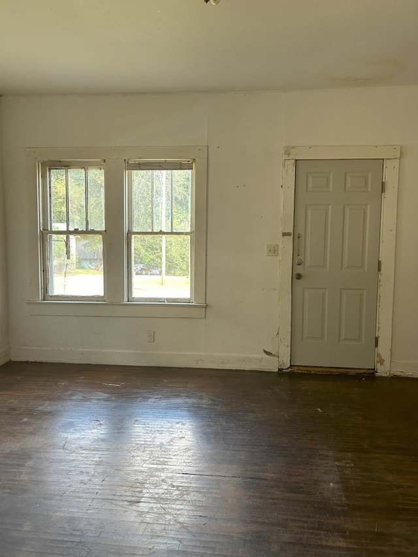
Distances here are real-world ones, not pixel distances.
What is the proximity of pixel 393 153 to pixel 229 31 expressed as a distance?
1.86 meters

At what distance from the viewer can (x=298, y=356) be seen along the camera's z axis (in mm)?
3557

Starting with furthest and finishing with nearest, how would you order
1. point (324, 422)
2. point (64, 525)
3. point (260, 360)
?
point (260, 360), point (324, 422), point (64, 525)

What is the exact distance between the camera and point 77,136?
3.56 m

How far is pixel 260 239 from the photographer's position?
11.5ft

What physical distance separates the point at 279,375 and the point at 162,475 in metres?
1.78

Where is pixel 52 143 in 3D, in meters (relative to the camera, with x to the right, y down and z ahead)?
(-1.56, -1.34, 3.59)

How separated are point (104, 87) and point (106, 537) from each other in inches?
136

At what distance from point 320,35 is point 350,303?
223 centimetres

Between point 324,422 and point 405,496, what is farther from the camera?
point 324,422

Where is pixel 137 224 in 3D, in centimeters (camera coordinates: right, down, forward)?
(-72, -55, 364)

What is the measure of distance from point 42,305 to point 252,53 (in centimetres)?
303

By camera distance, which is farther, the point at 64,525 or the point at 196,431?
the point at 196,431

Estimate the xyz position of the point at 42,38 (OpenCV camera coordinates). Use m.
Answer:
(-1.16, -1.67, 2.50)

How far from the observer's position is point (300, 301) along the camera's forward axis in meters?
3.51

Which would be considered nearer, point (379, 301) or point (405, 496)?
point (405, 496)

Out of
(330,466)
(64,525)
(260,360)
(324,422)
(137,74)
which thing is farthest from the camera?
(260,360)

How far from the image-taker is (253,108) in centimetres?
340

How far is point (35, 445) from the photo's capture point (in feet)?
7.40

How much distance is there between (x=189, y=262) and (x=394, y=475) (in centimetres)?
240

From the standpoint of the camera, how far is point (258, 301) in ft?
11.7

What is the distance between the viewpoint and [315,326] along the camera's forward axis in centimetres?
351

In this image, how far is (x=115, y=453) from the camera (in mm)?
2172
